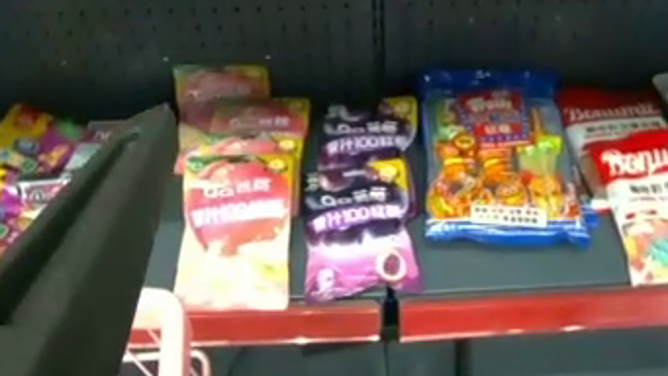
Which object, point (51, 120) or point (547, 232), has more distance to the camera? Answer in JSON. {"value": "point (51, 120)"}
Which has more distance from the camera: point (598, 192) or point (496, 71)? Answer in JSON. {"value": "point (496, 71)"}
Looking at this photo, what's the depth of point (410, 306)? I need it in cm. Answer in JSON. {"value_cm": 61.3}
